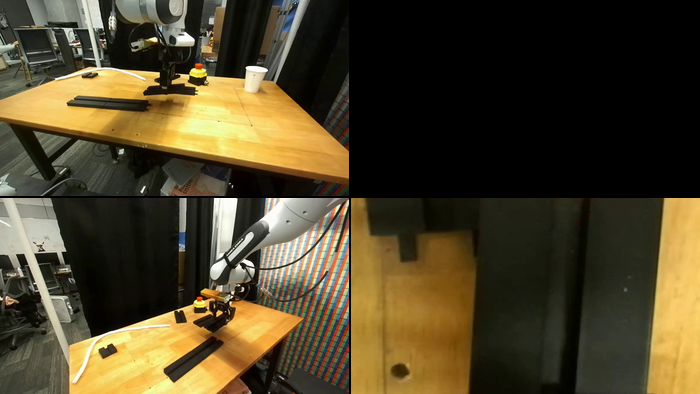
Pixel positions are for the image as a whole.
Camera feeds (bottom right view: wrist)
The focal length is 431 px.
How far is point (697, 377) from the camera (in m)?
0.222
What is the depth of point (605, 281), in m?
0.146
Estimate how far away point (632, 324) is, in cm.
14.9
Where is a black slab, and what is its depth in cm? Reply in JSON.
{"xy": [616, 291], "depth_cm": 14.7}
